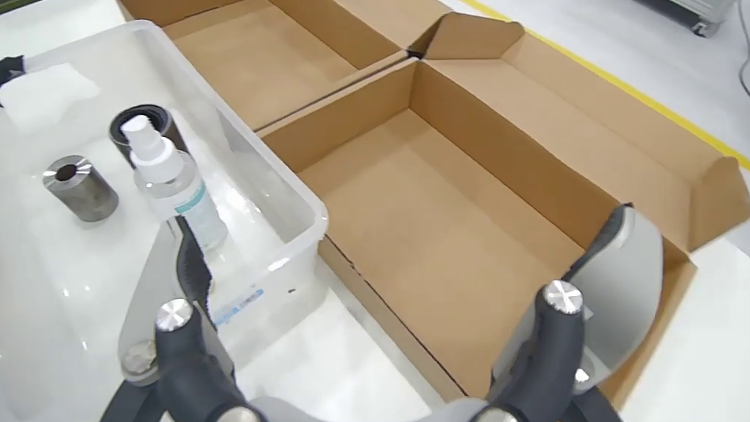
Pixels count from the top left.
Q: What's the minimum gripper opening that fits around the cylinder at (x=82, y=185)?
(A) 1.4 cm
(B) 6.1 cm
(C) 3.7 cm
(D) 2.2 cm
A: C
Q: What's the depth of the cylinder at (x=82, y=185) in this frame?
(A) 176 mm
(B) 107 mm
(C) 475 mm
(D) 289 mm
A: D
